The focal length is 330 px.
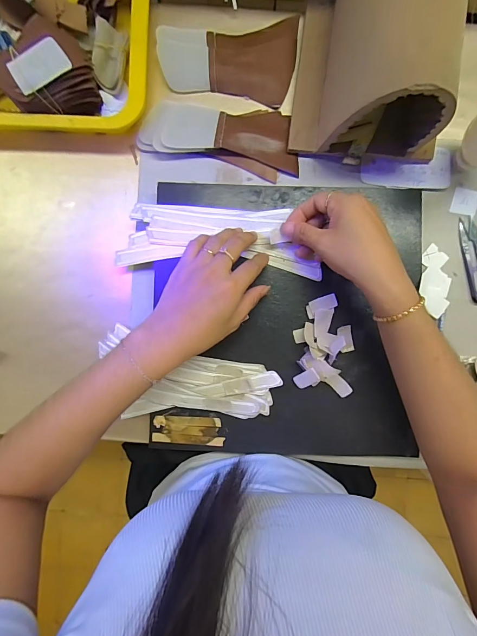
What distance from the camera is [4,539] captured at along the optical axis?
0.240 m

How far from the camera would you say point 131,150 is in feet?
1.290

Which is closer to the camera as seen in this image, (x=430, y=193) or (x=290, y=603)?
(x=290, y=603)

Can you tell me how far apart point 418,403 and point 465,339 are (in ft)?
0.451

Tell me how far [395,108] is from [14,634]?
21.72 inches

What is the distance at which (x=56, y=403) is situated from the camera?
0.287 meters

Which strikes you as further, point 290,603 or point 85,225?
point 85,225

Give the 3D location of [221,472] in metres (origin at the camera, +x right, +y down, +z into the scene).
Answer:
(-0.012, 0.113, 0.238)

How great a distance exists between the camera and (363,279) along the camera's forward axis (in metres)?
0.285

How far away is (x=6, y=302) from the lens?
0.397 metres

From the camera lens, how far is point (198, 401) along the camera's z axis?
36.2cm

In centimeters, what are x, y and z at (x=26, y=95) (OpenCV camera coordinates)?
(-21.6, -22.6, 33.2)

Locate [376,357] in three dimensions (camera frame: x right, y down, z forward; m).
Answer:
(0.154, 0.044, 0.364)

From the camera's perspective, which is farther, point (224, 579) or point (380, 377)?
point (380, 377)

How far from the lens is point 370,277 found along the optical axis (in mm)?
282

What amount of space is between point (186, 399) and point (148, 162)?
0.284 metres

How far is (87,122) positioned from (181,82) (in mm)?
120

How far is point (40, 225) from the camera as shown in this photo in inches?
15.53

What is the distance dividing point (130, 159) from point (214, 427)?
0.334 m

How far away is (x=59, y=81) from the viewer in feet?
1.091

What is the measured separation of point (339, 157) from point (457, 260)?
186 millimetres
